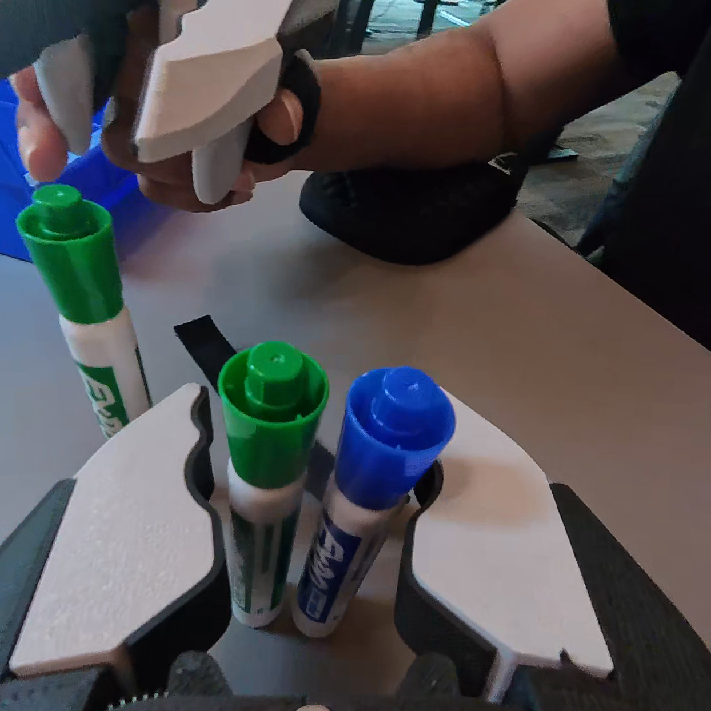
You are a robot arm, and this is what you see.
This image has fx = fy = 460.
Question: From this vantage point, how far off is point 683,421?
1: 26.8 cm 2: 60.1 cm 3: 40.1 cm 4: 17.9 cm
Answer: 1

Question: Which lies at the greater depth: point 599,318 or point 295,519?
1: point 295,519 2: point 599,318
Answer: 2

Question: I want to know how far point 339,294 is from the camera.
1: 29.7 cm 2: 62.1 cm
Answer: 1

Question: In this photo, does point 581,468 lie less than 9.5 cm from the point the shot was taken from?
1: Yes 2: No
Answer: 2

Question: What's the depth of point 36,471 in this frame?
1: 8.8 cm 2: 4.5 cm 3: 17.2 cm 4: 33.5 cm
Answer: 3

